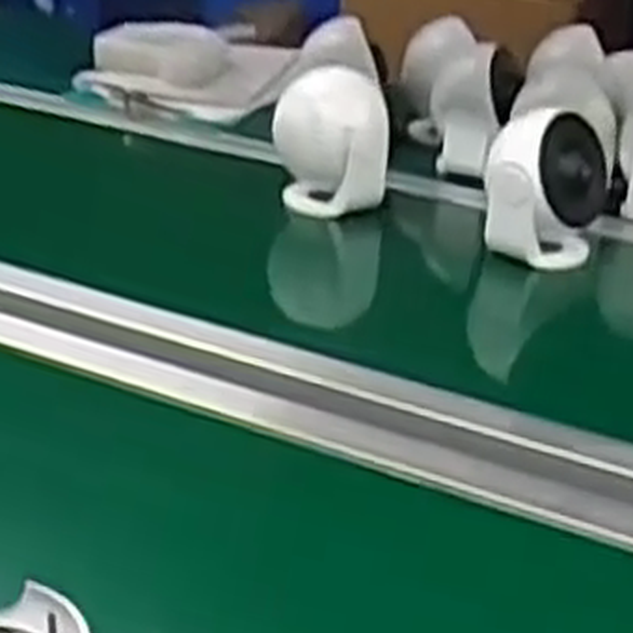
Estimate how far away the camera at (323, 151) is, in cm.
127.1
